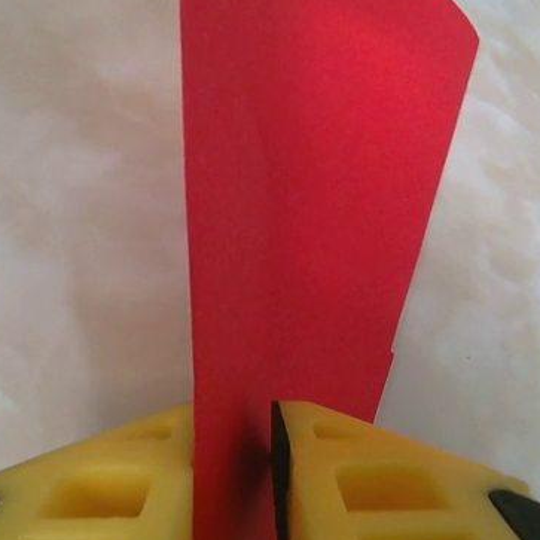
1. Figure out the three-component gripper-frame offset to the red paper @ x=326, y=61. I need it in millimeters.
Right 19 millimetres, up 44 millimetres and forward 69 millimetres.
